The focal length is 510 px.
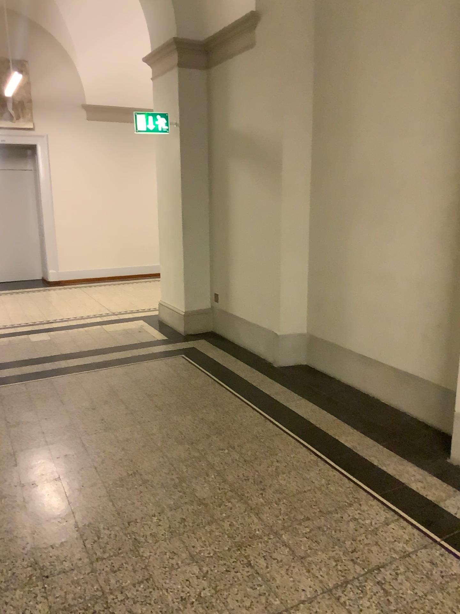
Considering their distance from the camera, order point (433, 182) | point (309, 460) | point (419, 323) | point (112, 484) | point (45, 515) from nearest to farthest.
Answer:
point (45, 515) < point (112, 484) < point (309, 460) < point (433, 182) < point (419, 323)

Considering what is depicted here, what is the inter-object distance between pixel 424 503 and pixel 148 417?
6.08ft

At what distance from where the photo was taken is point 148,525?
2418 mm

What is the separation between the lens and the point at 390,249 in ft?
11.9

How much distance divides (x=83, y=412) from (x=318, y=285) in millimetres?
2192

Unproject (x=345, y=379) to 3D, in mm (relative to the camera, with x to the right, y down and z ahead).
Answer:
(962, 652, 4227)

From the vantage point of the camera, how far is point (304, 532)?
2361 mm

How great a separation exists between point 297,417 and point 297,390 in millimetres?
478

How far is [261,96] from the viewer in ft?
14.5

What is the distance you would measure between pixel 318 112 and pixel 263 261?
134cm

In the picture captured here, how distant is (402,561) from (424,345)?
1.63 m

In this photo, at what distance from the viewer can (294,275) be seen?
4.54 meters

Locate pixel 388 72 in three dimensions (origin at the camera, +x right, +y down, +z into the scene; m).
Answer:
(1.08, -1.55, 3.45)

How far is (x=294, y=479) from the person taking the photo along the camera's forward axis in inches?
110

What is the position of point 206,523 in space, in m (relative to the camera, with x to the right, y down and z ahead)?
(-0.11, 1.06, 2.44)

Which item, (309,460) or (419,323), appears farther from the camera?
(419,323)

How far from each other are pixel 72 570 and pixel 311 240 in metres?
3.17

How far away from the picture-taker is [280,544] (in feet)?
7.49

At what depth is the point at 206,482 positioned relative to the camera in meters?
2.78

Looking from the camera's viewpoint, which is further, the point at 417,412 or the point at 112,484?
the point at 417,412

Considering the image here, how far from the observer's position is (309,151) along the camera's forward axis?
4324 mm

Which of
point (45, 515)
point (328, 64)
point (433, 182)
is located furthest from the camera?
point (328, 64)
